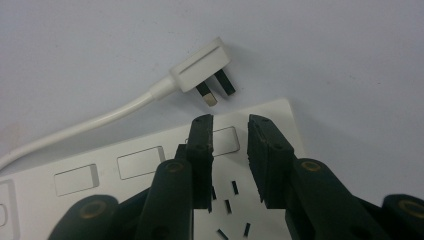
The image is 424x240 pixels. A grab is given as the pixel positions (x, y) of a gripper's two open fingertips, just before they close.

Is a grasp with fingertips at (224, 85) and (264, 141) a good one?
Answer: No

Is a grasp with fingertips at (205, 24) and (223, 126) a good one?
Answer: Yes

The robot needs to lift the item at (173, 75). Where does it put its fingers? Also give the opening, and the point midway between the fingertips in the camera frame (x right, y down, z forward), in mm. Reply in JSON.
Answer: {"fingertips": [[184, 49], [231, 106]], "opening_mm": 50, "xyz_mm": [-3, -28, 142]}

